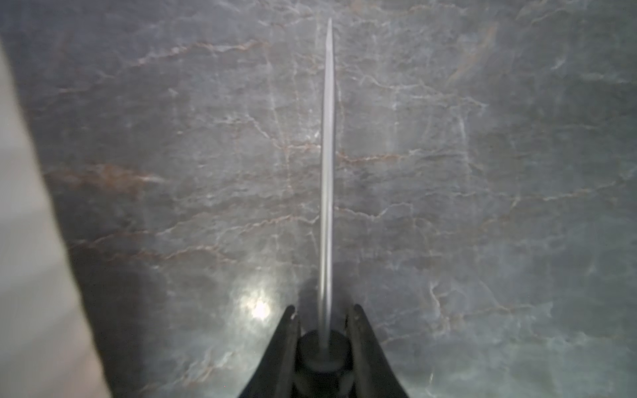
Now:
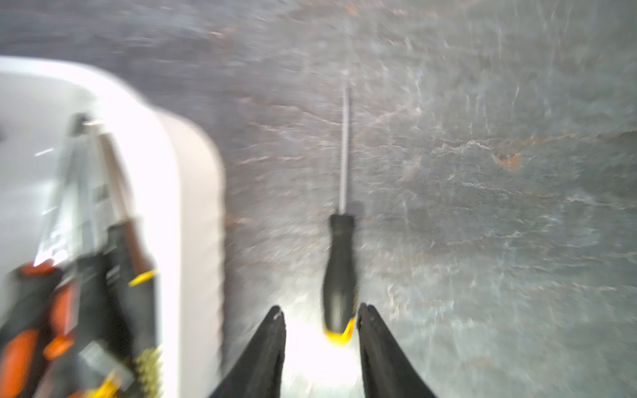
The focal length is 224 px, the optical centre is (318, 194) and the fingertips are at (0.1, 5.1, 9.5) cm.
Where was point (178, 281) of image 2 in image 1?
out of view
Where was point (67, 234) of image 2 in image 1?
out of view
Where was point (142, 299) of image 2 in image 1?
out of view
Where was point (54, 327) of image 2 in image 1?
out of view
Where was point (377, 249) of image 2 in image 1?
[408, 217]
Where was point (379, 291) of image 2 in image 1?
[414, 293]
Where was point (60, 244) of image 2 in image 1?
out of view
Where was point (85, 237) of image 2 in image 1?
out of view
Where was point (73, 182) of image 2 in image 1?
out of view
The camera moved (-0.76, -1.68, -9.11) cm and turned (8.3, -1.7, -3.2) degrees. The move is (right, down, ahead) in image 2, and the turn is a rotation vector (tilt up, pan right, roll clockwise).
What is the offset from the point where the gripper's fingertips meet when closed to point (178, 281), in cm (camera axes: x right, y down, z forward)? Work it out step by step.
In image 1: out of view, so can't triangulate
Depth by eye ~ 12.3 cm
Right of the camera ~ -7.7 cm
Down from the camera ~ 4.5 cm
Offset = (right, down, depth) - fingertips = (-7.7, 4.5, 12.3) - (0.1, 5.1, 9.5) = (-7.8, -0.6, 2.8) cm
Between the fingers? no
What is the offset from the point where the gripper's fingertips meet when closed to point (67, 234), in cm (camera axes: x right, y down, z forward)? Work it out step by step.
In image 1: out of view, so can't triangulate
Depth by eye ~ 16.6 cm
Right of the camera ~ -18.8 cm
Down from the camera ~ 2.8 cm
Offset = (right, down, depth) - fingertips = (-18.8, 2.8, 16.6) - (0.1, 5.1, 9.5) = (-18.9, -2.3, 7.1) cm
Between the fingers? no
